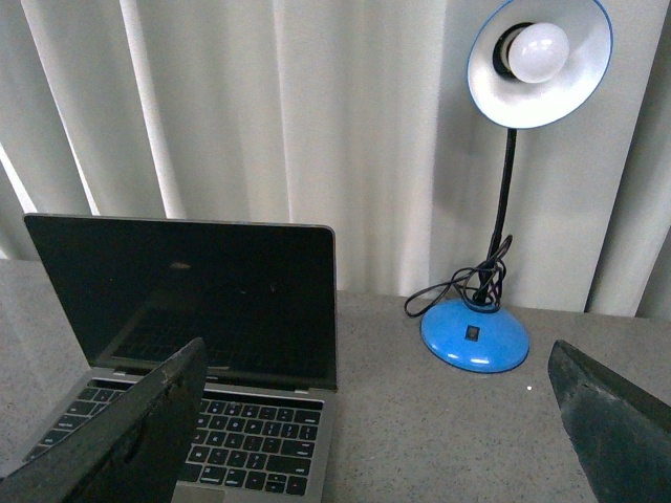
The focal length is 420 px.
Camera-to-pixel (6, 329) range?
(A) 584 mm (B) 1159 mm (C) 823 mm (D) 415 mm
A
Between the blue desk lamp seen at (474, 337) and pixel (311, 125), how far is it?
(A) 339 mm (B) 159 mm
A
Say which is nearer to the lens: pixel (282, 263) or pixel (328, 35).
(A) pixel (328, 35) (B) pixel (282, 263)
B
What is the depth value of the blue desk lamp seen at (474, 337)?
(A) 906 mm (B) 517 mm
B
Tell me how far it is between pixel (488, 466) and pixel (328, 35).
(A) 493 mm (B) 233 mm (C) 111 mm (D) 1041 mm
A
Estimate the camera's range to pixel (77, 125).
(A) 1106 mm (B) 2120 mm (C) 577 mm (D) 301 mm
C
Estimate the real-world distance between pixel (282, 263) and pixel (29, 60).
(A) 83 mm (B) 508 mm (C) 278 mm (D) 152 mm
B
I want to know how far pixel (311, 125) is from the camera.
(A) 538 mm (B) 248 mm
A
